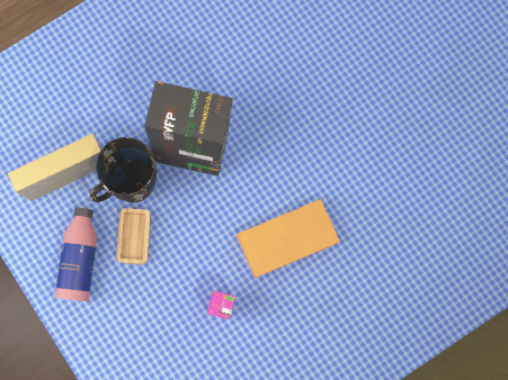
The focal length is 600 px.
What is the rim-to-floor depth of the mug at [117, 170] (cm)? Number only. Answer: 10
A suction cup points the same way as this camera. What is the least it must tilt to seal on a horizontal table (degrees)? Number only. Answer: 12
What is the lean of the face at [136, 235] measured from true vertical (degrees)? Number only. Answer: 90
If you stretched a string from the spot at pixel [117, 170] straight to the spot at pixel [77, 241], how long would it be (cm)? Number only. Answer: 14
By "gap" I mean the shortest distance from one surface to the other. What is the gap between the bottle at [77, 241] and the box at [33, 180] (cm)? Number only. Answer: 5
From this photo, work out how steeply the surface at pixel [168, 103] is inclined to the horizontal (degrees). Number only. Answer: 0
